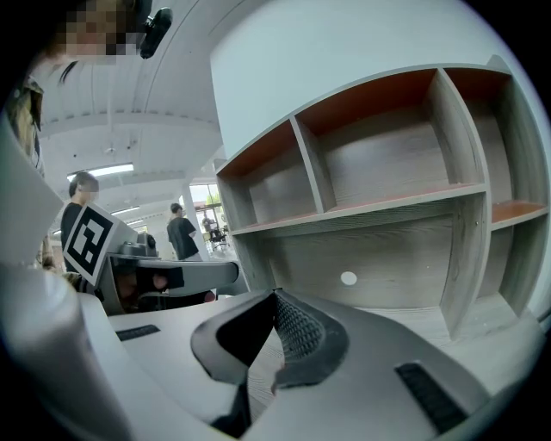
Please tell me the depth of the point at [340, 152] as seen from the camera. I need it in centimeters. The point at [340, 152] sits about 28 cm away.
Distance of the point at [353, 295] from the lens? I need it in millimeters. Roughly 344 mm.
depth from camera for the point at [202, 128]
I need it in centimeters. Looks like 169 cm.
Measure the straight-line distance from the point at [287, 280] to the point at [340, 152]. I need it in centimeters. Just about 47 cm.
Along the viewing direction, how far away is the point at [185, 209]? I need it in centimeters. About 329 cm.
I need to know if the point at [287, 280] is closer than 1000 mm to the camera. yep
